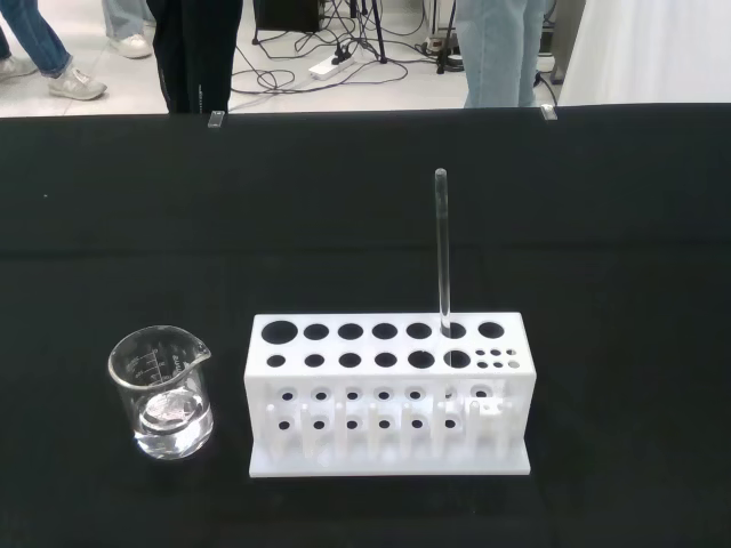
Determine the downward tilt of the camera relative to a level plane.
~40°

